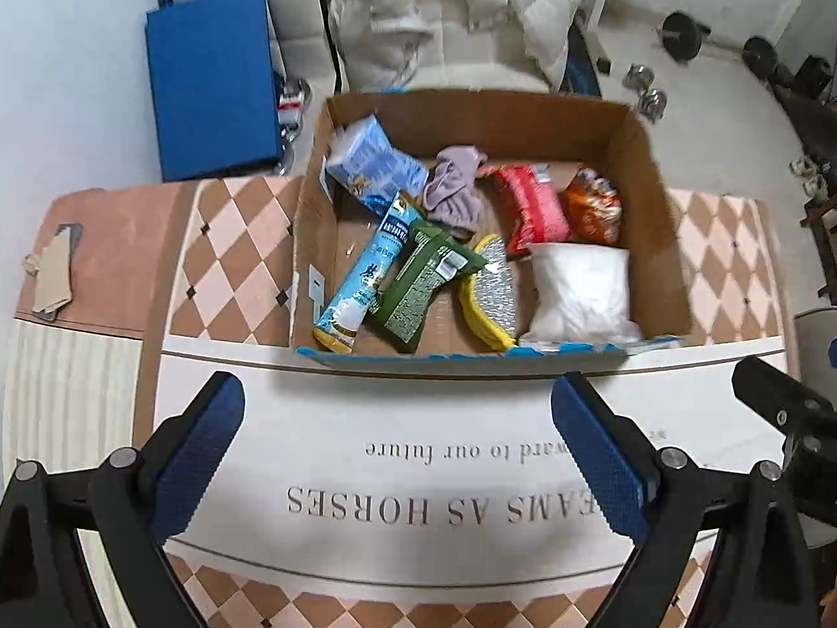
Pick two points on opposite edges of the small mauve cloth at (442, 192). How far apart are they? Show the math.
Real size ≈ 6.1 cm
Edges: (423, 191), (476, 194)
Apparent size = √((476 - 423)² + (194 - 191)²) = 53 px
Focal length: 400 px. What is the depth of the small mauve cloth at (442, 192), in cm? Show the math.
Depth = focal length · real size / apparent size = 400 · 6.1 / 53 = 46.0 cm
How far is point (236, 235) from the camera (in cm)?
48.6
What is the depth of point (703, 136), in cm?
140.8
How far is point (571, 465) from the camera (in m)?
0.355
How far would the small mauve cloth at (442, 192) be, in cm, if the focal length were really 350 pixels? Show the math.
Depth = focal length · real size / apparent size = 350 · 6.1 / 53 = 40.3 cm
